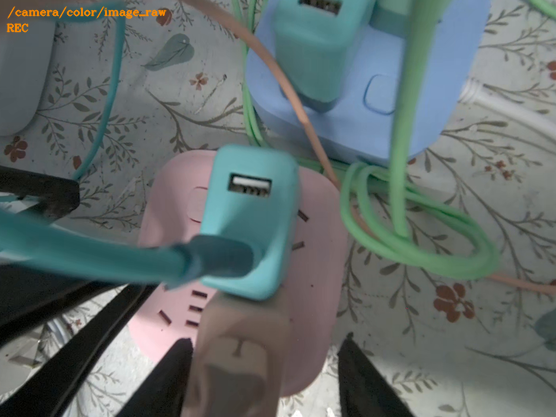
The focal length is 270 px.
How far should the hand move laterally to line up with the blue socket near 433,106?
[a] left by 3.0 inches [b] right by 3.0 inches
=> [b]
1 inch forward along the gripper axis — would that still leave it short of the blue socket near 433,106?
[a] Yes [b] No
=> [a]
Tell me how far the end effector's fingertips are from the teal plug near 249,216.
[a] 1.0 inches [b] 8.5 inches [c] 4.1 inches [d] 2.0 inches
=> [d]
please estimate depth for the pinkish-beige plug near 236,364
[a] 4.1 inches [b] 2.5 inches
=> [b]
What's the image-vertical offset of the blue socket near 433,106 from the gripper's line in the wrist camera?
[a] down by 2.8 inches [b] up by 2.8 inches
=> [b]
